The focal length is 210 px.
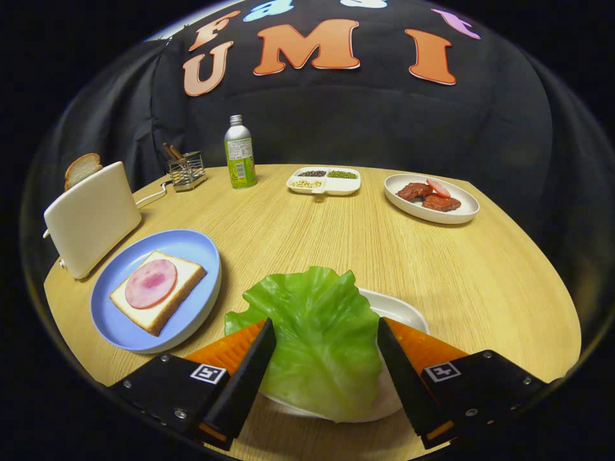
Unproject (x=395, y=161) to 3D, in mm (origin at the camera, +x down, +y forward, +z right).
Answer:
(-271, 624, 288)

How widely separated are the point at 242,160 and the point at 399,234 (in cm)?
37.6

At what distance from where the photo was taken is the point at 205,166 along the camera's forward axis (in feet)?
2.800

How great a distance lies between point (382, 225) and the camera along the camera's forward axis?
1.055 feet

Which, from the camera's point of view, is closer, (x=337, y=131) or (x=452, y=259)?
(x=452, y=259)

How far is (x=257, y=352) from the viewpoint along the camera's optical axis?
0.099 meters

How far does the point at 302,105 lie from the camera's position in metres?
0.581

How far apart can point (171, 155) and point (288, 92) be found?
0.438 metres

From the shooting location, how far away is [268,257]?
0.268 metres

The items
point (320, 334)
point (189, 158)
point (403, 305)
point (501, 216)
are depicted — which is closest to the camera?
point (320, 334)

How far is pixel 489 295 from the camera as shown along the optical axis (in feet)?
0.564

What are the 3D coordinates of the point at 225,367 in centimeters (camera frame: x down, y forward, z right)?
(7.7, 7.7, -4.4)

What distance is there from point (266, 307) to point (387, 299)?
10.8 cm

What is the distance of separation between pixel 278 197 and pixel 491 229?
1.463ft

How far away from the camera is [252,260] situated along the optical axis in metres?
0.264

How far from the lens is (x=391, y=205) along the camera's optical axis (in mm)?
387

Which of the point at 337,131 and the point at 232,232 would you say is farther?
the point at 337,131

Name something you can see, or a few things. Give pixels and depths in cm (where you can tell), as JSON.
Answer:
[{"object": "wooden tabletop", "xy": [475, 275], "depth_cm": 20.5}, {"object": "cream toaster", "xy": [91, 218]}, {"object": "crinkled green lettuce leaf", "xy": [315, 332], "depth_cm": 12.9}, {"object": "green-labelled bottle", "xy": [239, 154], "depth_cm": 43.3}, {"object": "ham-topped bread slice", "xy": [158, 291], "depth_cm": 18.7}, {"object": "blue plate", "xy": [194, 247], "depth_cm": 26.8}]
